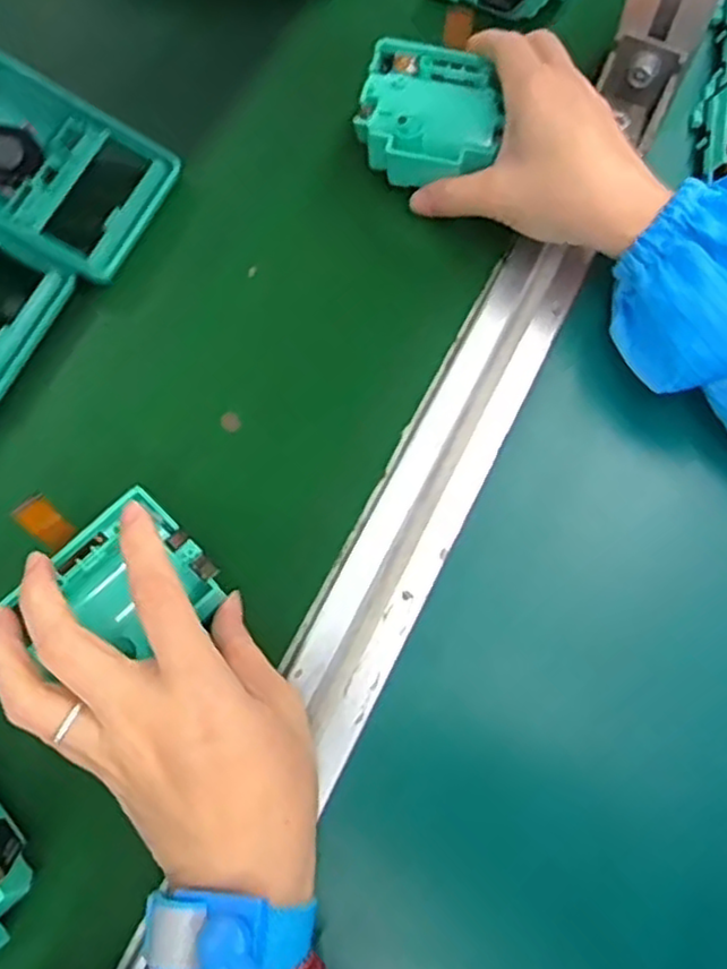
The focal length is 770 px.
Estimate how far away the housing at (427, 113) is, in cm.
37.7
